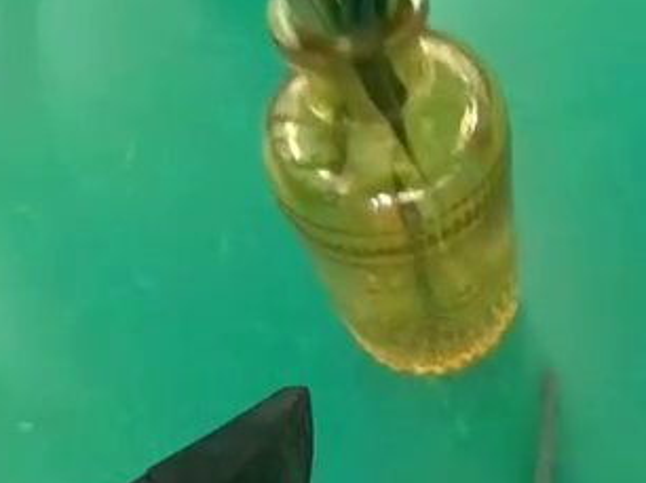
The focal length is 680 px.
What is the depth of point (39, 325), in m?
0.274
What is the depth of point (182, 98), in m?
0.322
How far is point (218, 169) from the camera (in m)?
0.296
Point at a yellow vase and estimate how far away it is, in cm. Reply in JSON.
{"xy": [393, 178], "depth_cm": 15.0}
